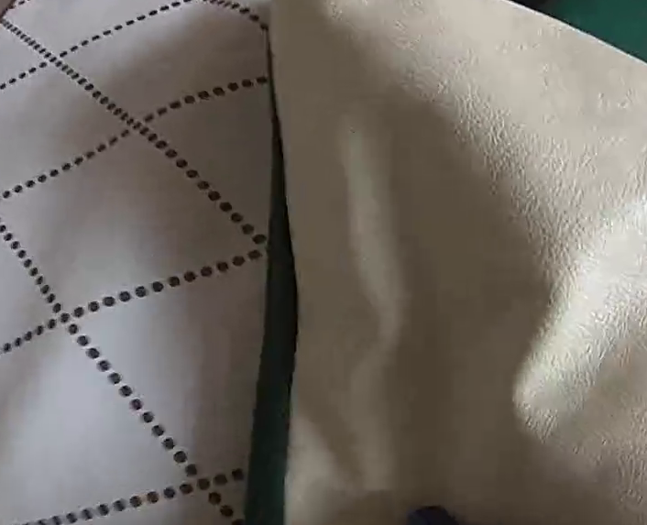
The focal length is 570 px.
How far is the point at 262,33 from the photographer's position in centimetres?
18.2

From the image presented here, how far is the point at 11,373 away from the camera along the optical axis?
0.147 meters

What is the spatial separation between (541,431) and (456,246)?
0.041m

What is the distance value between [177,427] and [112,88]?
0.120 metres

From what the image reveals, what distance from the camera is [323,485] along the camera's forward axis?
0.118 meters

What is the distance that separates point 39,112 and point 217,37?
71 mm

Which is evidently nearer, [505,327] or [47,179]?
[505,327]

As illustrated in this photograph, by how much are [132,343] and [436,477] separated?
0.087m

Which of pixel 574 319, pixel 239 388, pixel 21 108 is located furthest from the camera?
pixel 21 108

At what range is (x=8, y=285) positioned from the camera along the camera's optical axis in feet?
0.519

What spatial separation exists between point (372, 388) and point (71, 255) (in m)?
0.099

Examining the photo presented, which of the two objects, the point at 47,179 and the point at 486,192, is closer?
the point at 486,192

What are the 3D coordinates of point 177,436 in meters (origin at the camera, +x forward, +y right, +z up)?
(0.136, -0.037, -0.044)

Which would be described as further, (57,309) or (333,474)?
(57,309)

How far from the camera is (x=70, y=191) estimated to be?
0.168m

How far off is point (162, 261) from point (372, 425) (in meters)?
0.075

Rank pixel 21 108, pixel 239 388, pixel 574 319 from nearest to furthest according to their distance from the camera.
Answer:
pixel 574 319
pixel 239 388
pixel 21 108

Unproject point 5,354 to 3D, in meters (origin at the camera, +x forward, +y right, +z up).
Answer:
(0.149, -0.095, -0.026)

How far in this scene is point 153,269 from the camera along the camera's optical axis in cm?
15.4

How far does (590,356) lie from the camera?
0.105 m

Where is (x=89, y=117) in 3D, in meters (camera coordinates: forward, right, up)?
(0.179, -0.078, 0.052)

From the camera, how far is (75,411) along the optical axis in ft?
0.461

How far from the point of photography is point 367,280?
12.6 centimetres
